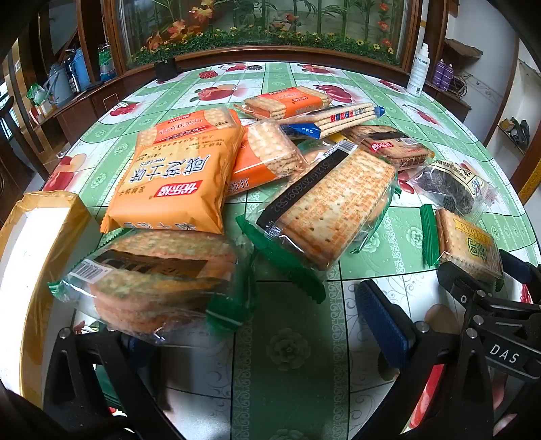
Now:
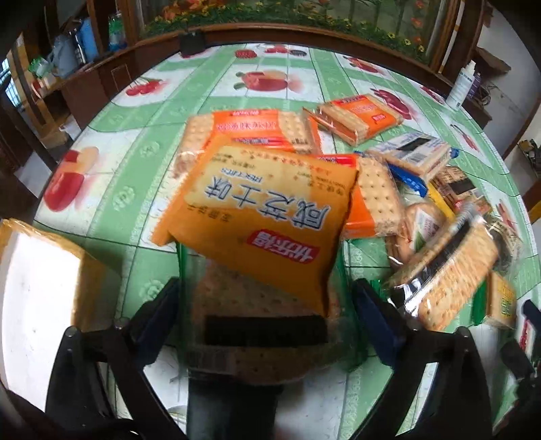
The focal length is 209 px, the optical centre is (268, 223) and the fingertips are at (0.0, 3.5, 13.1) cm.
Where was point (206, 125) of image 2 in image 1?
[151, 134]
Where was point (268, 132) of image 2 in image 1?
[197, 125]
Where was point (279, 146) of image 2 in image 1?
[202, 130]
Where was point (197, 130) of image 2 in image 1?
[145, 138]
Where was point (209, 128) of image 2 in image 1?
[153, 135]
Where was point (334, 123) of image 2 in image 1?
[255, 109]
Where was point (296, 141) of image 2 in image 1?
[218, 124]
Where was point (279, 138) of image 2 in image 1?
[206, 126]
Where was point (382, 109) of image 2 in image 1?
[308, 93]
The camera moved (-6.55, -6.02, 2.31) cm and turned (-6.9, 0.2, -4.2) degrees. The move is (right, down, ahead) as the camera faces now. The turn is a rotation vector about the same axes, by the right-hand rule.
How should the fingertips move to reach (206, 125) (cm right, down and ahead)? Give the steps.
Match in image 1: (151, 134)
Lens distortion: too large to triangulate
Estimated depth ≈ 14.9 cm
Right of the camera ≈ -4.9 cm
Down from the camera ≈ -7.9 cm
From the fingertips = (right, down, depth) − fingertips = (-4.9, -7.9, 14.9) − (0.0, 3.5, 13.1) = (-4.9, -11.4, 1.8) cm
If I closed now, would that point be between the fingertips? no
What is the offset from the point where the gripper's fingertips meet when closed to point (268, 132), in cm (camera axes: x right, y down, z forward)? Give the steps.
Match in image 1: (197, 125)
Lens distortion: too large to triangulate
Estimated depth ≈ 14.5 cm
Right of the camera ≈ 0.0 cm
Down from the camera ≈ -6.7 cm
From the fingertips = (right, down, depth) − fingertips = (0.0, -6.7, 14.5) − (0.0, 3.5, 13.1) = (0.0, -10.2, 1.4) cm
If I closed now, would that point be between the fingertips? no
